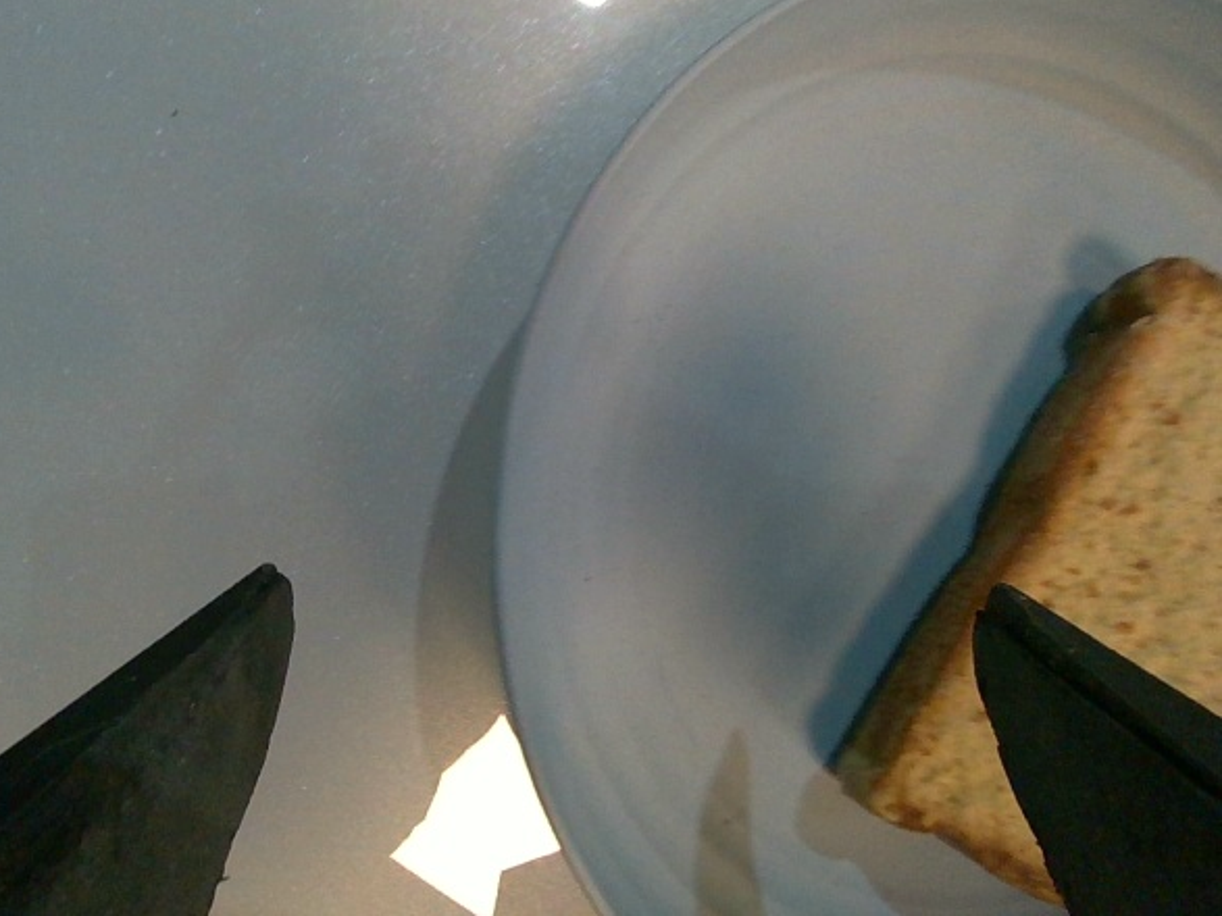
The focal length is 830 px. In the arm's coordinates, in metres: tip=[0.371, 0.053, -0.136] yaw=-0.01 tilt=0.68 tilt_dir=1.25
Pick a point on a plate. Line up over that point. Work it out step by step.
Plate: at (817, 286)
Going straight down, the gripper lands at: (548, 579)
Error right in the picture ≈ 0.047 m
Error up in the picture ≈ 0.052 m
Picture right, in the arm's axes = (cos(yaw), sin(yaw)) = (cos(-0.01), sin(-0.01)) = (1.000, -0.010)
Picture up, in the arm's axes = (-sin(yaw), cos(yaw)) = (0.010, 1.000)
Move = error right · picture right + error up · picture up = 0.047 · (1.000, -0.010) + 0.052 · (0.010, 1.000) = (0.048, 0.052) m
New position = tip + move = (0.371, 0.053) + (0.048, 0.052) = (0.419, 0.105) m
Length of the move = √(0.048² + 0.052²) = 0.071 m
Already lined up (within 0.02 m)? 0.071 ≥ 0.02, so no
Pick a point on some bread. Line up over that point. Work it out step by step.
Bread: at (1100, 521)
Going straight down, the gripper lands at: (548, 579)
Error right in the picture ≈ 0.089 m
Error up in the picture ≈ 0.011 m
Picture right, in the arm's axes = (cos(yaw), sin(yaw)) = (cos(-0.01), sin(-0.01)) = (1.000, -0.010)
Picture up, in the arm's axes = (-sin(yaw), cos(yaw)) = (0.010, 1.000)
Move = error right · picture right + error up · picture up = 0.089 · (1.000, -0.010) + 0.011 · (0.010, 1.000) = (0.089, 0.010) m
New position = tip + move = (0.371, 0.053) + (0.089, 0.010) = (0.460, 0.063) m
Length of the move = √(0.089² + 0.010²) = 0.090 m
Already lined up (within 0.02 m)? 0.090 ≥ 0.02, so no
